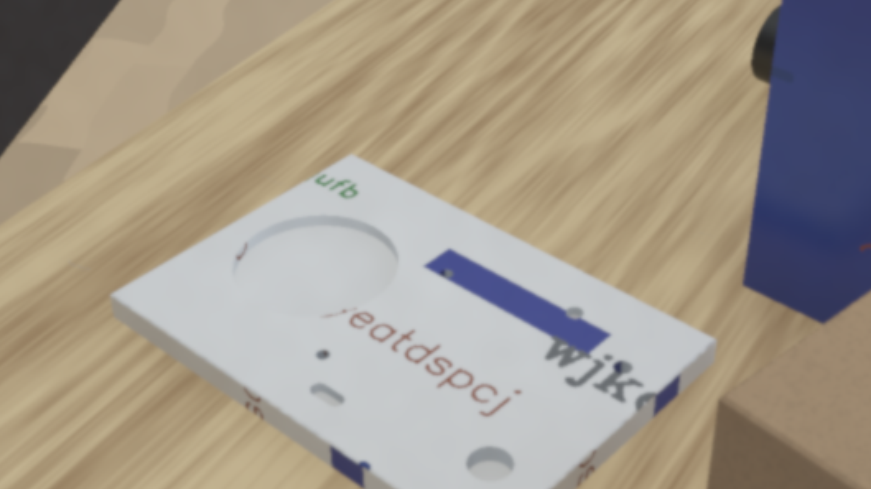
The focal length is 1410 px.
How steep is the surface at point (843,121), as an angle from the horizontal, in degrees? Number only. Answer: 90
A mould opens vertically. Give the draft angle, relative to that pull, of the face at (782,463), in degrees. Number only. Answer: 0
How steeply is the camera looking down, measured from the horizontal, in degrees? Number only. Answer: 37
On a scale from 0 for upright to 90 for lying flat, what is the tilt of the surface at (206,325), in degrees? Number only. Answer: 90
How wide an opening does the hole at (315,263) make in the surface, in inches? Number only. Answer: 2
